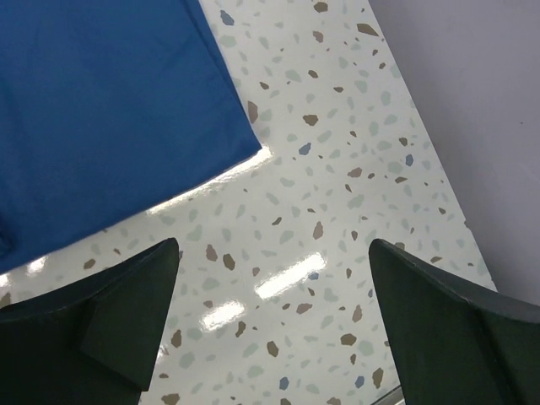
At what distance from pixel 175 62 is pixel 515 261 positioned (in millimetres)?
516

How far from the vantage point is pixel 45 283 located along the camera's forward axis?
35.1 cm

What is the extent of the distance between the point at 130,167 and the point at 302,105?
217mm

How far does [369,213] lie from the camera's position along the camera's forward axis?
431mm

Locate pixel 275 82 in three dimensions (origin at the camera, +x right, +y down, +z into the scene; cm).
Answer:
(-0.2, -15.5, 40.9)

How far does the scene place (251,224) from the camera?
39.9cm

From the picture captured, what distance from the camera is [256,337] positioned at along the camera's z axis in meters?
0.397

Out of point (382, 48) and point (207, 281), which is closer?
point (207, 281)

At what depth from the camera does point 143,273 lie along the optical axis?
11.0 centimetres

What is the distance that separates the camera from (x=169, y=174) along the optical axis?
373 mm

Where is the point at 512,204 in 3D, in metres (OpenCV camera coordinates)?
(0.303, -0.004, 0.421)

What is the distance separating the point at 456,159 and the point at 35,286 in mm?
539

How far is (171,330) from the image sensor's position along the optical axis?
0.377 m

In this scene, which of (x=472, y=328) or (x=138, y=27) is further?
(x=138, y=27)

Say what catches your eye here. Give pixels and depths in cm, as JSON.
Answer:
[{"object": "pale lilac wall", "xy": [472, 101], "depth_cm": 40.3}, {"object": "wrap", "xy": [101, 110], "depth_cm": 36.3}]

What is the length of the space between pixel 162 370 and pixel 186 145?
25.7cm

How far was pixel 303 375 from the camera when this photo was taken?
0.407 meters

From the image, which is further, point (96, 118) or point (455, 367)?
point (96, 118)
